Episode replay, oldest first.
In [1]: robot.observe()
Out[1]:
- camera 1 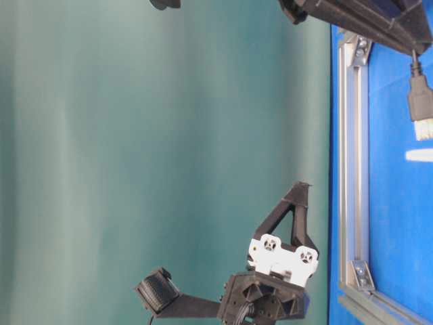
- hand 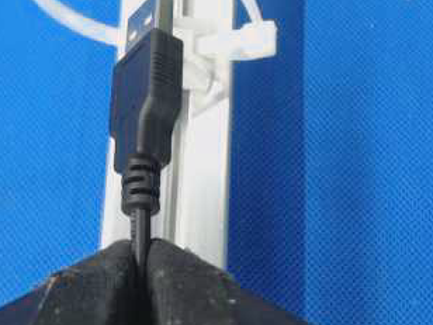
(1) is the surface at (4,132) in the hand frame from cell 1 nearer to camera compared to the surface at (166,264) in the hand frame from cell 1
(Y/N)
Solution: N
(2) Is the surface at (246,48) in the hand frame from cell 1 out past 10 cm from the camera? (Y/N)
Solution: Y
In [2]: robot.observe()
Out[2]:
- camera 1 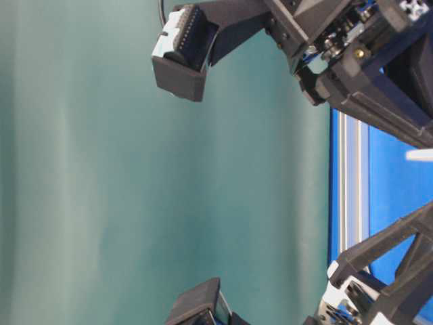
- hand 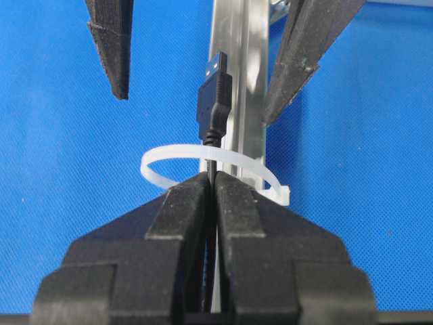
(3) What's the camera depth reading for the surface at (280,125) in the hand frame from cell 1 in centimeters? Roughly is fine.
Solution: 25
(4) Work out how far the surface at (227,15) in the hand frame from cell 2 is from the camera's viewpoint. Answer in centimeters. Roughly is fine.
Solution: 24
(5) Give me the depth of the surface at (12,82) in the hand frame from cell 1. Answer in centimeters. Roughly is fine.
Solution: 25
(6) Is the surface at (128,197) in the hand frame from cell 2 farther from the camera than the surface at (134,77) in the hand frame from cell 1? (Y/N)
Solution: Y
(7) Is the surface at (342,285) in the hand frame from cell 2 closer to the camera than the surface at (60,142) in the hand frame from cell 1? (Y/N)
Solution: Y
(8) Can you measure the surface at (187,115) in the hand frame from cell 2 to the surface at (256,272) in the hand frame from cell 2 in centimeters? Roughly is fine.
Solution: 16
